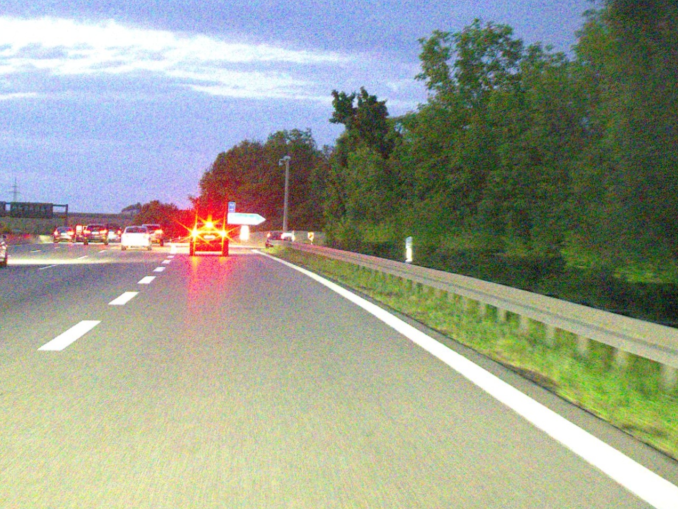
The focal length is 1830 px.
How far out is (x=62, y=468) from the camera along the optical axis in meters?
11.3

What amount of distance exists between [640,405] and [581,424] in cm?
149

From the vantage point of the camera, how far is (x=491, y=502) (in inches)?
400

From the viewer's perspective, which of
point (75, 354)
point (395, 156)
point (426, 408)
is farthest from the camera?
point (395, 156)

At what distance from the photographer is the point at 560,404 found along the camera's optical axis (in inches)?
616

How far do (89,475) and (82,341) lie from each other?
12.1 meters

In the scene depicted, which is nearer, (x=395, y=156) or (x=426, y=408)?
(x=426, y=408)

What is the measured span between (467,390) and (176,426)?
388 cm

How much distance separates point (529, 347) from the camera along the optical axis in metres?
22.1

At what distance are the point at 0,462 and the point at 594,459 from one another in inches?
151

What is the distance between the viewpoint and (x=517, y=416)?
14.6m

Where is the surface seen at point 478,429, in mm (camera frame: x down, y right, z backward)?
(1293, 1033, -13606)

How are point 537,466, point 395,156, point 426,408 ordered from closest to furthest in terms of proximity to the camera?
point 537,466 → point 426,408 → point 395,156

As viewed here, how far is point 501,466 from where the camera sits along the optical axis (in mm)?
11637

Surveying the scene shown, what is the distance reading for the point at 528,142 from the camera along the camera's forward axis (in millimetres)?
59679

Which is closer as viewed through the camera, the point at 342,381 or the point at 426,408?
the point at 426,408

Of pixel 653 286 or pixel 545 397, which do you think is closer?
pixel 545 397

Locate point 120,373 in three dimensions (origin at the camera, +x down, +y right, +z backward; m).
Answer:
(1.20, -2.22, -18.44)

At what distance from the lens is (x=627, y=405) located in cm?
1545

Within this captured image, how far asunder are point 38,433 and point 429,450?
9.74 ft

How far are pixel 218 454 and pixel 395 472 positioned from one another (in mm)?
1375

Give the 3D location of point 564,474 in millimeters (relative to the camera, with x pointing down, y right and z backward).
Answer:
(1345, 1392, -11312)

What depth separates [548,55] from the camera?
6714cm
